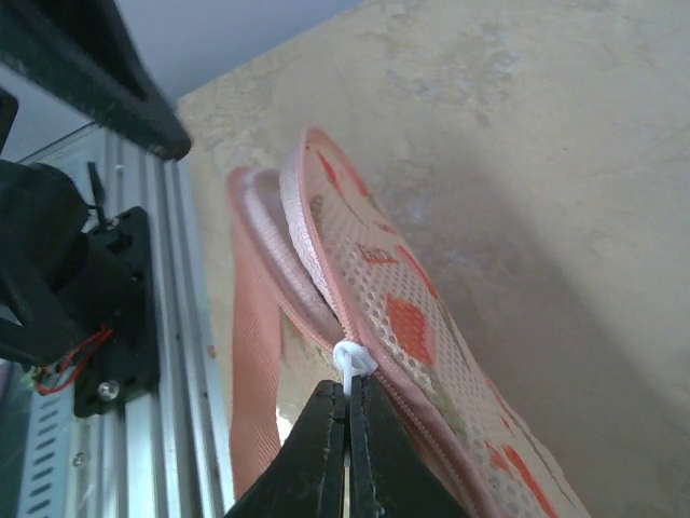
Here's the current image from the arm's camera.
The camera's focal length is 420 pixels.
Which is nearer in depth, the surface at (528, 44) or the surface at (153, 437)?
the surface at (153, 437)
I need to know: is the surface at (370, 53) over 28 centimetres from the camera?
yes
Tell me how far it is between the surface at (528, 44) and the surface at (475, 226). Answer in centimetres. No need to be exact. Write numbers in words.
twenty centimetres
